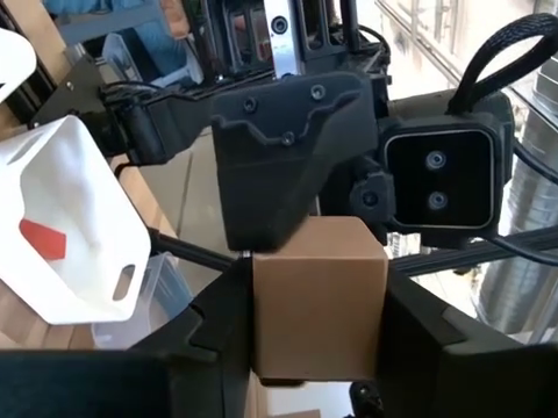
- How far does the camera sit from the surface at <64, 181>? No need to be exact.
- about 0.43 m
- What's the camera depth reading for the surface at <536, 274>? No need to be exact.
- about 3.25 m
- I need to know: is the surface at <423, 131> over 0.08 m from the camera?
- yes
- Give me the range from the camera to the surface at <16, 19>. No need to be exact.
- about 0.45 m
